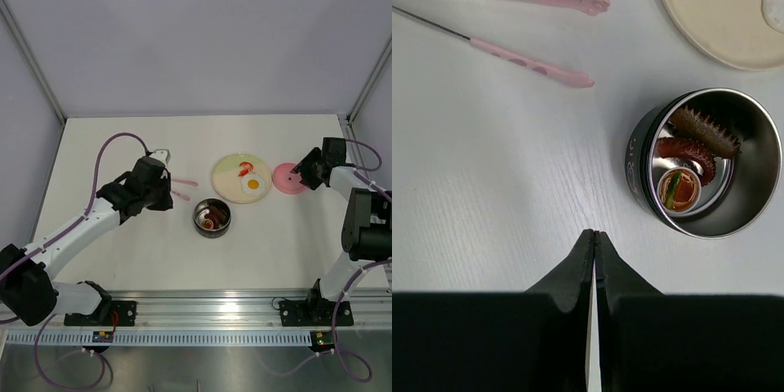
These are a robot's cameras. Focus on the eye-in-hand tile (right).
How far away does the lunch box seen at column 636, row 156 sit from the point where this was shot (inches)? I'd estimate 9.9 in.
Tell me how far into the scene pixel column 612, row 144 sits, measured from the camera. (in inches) Approximately 11.3 in.
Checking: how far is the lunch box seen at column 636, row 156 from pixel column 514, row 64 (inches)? approx 4.9 in
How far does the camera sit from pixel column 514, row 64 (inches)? Estimated at 10.3 in.
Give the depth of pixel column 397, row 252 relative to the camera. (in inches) That's 10.4 in.
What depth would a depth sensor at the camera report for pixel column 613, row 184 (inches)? Somewhere near 11.5 in.
